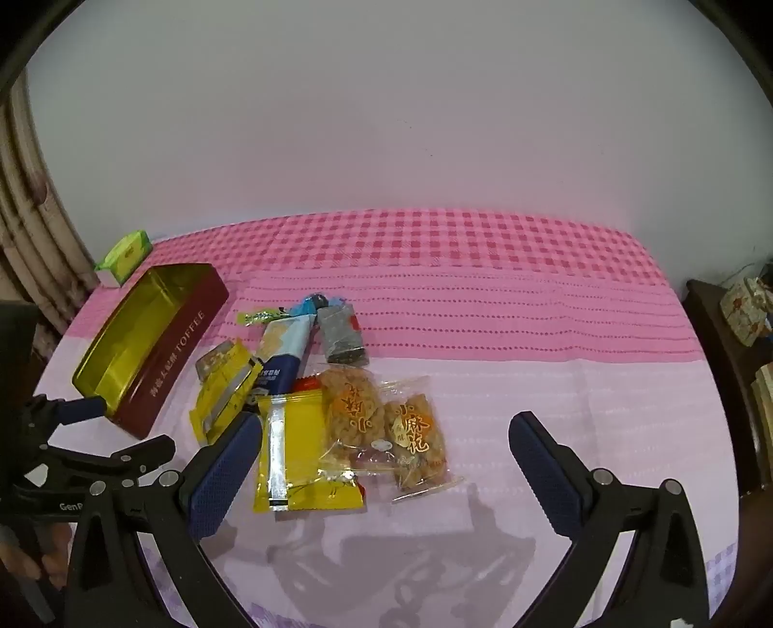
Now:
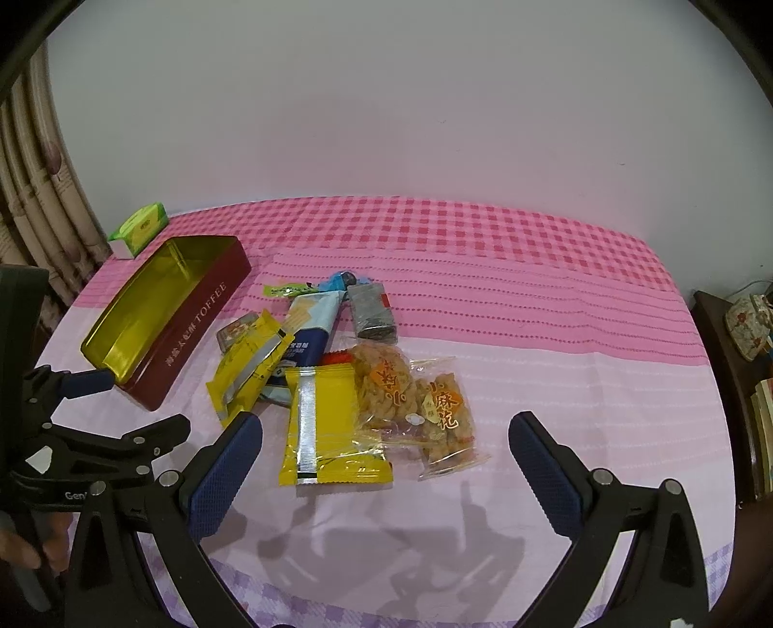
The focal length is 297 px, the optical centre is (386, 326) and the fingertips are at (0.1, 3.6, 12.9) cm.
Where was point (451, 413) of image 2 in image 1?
[422, 436]
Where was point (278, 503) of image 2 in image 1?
[256, 527]
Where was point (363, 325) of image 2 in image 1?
[332, 350]
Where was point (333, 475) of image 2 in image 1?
[303, 502]
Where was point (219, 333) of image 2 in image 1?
[197, 362]
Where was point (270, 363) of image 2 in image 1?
[242, 393]
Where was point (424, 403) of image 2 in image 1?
[393, 427]
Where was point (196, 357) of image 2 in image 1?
[179, 386]
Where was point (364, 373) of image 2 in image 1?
[330, 400]
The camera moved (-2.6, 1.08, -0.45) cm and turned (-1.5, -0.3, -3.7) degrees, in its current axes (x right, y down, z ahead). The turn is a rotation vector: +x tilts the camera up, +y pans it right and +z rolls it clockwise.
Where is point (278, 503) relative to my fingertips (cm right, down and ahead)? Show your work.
Same point in image 1: (256, 527)
Lens distortion: too large to triangulate
Depth ≈ 18.6 cm
Right of the camera ≈ -8.2 cm
Down from the camera ≈ 13.4 cm
From the fingertips = (right, down, depth) - fingertips = (-8.2, 13.4, 18.6) - (0.1, 3.6, 12.9) = (-8.3, 9.8, 5.7) cm
Between the fingers? no
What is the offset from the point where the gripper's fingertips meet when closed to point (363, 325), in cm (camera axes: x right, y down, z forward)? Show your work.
Same point in image 1: (332, 350)
Lens distortion: small
With the camera's turn undone = (332, 350) rotated by (1.5, 0.3, 3.7) degrees = (333, 339)
Parallax in x = 333 - 363 = -30 px
Pixels from centre = 333 - 386 = -53 px
Depth = (focal length * move right - pixels from centre * move ahead) / parallax = (297 * (-2.6) - (-53) * (-0.45)) / (-30) = (-772.2 - 23.85) / (-30) = -796.05 / (-30) = 26.5 cm
Right of the camera = (x - centre x) * depth / focal length = (363 - 386) * 26.5 / 297 = -2.1 cm
Down from the camera = (y - centre y) * depth / focal length = (325 - 326) * 26.5 / 297 = -0.1 cm
From the fingertips = (right, down, depth) - fingertips = (-2.1, -0.1, 26.5) - (0.1, 3.6, 12.9) = (-2.2, -3.7, 13.6) cm
Between the fingers? no
